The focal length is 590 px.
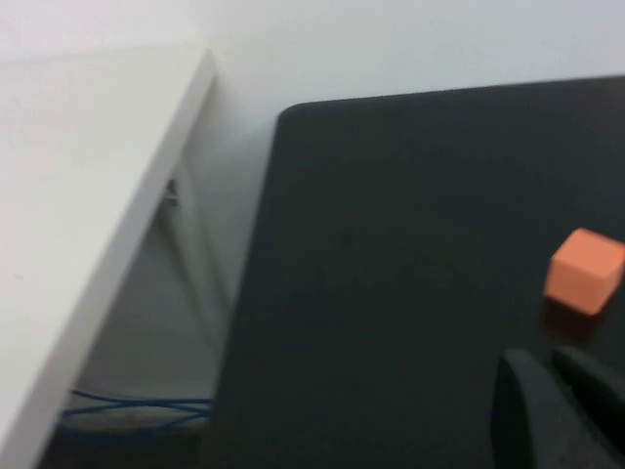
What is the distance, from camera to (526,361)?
10.6cm

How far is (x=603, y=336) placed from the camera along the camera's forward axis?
0.368 m

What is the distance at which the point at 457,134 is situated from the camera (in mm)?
549

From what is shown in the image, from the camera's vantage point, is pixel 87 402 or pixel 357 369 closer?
pixel 357 369

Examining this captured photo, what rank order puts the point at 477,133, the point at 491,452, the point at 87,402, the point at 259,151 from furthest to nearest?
the point at 87,402
the point at 259,151
the point at 477,133
the point at 491,452

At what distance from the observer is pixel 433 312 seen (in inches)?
15.64

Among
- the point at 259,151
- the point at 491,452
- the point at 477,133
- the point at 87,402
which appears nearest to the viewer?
the point at 491,452

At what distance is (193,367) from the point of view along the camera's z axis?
91.4 cm

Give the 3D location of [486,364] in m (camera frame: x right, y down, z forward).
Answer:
(0.104, 0.076, 0.362)

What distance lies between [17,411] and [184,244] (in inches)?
14.38

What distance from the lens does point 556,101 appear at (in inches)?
22.37

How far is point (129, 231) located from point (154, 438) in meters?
0.745

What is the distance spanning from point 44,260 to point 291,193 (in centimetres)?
20.8

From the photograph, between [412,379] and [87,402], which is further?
[87,402]

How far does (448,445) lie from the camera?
1.075 ft

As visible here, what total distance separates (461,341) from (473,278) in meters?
0.056

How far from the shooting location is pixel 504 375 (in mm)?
110

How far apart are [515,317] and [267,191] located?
236mm

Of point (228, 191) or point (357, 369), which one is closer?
point (357, 369)

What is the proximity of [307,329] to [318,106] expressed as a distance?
297 millimetres

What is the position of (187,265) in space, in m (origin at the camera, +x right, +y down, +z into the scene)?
(-0.146, 0.029, 0.681)

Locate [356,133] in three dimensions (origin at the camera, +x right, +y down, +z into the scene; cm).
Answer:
(4.1, -10.2, 57.2)

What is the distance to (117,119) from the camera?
0.511 m
